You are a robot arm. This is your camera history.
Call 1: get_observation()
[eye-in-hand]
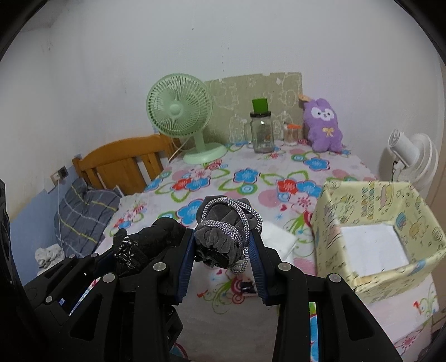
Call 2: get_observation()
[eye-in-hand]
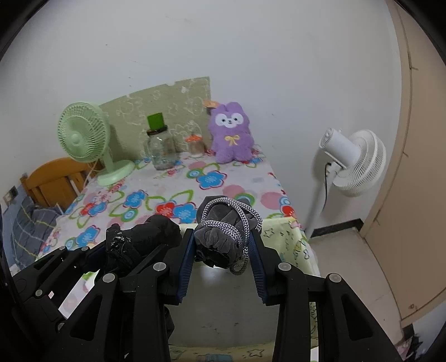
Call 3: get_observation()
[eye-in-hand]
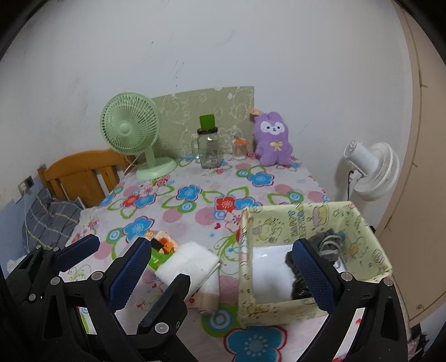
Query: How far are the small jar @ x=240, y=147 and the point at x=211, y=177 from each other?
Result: Approximately 16.9 cm.
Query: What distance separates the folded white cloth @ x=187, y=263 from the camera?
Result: Approximately 24.2 cm.
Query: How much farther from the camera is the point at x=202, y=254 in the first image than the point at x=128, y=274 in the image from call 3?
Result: 3.5 cm.
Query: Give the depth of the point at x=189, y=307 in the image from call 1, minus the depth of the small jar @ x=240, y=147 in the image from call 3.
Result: -42.3 cm.
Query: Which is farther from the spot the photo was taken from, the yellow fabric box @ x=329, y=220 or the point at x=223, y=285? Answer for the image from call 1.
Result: The point at x=223, y=285.
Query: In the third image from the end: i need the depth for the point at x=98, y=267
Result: Approximately 9.5 cm.
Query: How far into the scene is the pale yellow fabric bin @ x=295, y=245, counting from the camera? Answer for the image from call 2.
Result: Approximately 17.2 cm.
